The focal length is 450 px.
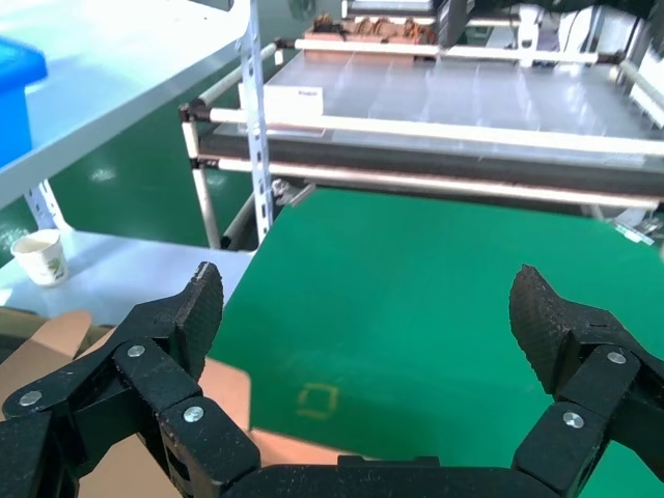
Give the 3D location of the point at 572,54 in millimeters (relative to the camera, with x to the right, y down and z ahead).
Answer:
(765, -620, 1413)

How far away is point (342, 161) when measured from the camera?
1.01 m

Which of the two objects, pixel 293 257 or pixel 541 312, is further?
pixel 293 257

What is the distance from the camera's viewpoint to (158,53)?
512 mm

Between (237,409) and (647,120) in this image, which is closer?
(237,409)

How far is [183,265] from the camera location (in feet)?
2.82

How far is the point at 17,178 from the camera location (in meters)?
0.29

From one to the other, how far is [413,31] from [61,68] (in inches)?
59.95

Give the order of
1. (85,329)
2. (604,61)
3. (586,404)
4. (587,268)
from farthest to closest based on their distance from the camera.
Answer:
1. (604,61)
2. (587,268)
3. (85,329)
4. (586,404)

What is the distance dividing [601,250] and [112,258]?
84.8 cm

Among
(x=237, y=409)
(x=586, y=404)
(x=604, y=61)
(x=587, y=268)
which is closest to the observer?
(x=586, y=404)

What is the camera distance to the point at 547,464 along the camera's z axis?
0.07 metres

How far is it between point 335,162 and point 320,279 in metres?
0.47

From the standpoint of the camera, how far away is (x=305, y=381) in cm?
47.7

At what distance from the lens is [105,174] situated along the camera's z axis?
2.47 m

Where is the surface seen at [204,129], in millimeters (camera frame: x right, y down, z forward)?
(-295, -279, 1061)

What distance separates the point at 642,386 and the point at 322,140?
0.97m

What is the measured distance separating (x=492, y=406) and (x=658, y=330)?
0.816 ft

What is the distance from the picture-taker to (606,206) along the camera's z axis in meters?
0.92

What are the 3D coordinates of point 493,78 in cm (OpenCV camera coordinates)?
(47.0, -49.7, 130.2)

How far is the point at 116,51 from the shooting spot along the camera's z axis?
1.666 ft

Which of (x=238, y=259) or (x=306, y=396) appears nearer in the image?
(x=306, y=396)

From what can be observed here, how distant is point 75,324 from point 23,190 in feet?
0.62
